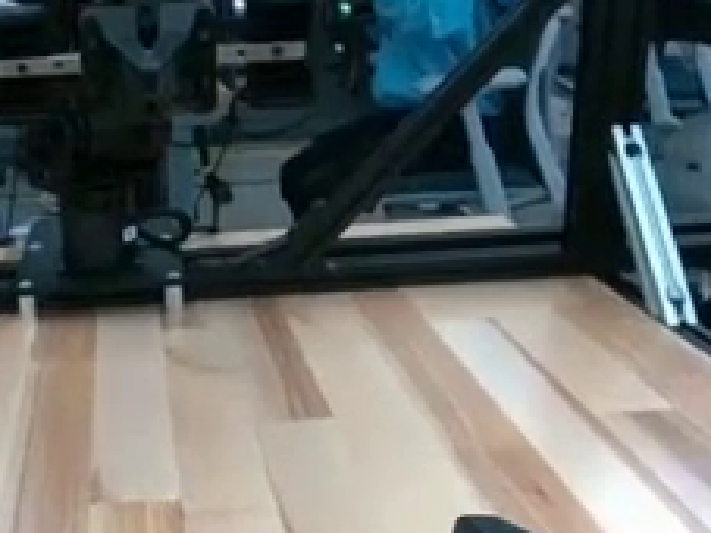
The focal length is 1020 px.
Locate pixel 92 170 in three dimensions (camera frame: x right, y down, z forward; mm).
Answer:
(-183, -68, 702)

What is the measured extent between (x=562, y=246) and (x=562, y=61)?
141 mm

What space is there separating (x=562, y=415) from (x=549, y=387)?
38 millimetres

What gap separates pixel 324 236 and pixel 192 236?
12.2cm

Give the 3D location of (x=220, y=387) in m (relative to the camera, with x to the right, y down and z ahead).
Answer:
(-0.079, 0.071, 0.596)

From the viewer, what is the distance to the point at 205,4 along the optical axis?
21.54 inches

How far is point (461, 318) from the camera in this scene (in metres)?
0.716

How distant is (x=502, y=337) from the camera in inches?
26.92

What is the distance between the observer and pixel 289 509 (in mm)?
465

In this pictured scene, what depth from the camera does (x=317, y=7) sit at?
0.576m

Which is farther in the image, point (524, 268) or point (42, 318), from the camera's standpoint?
point (524, 268)

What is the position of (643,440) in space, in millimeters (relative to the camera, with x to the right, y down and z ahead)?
(138, 88, 544)

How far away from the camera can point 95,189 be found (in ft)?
2.318

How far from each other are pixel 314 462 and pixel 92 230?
0.293 meters

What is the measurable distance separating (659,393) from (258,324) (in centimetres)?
24.9

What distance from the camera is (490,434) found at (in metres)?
0.546

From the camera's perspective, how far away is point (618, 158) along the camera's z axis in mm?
770

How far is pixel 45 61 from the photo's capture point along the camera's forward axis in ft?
1.834

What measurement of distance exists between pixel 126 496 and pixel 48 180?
1.029 feet
